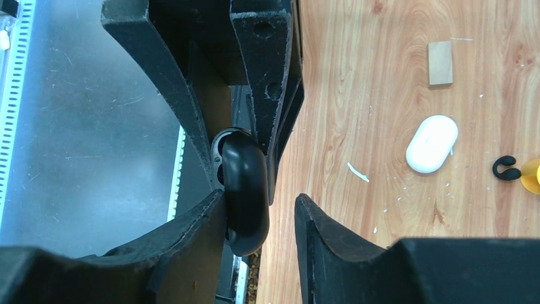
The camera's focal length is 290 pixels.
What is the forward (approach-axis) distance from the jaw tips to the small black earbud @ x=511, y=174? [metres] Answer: 0.104
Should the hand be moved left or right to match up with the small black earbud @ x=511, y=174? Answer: right
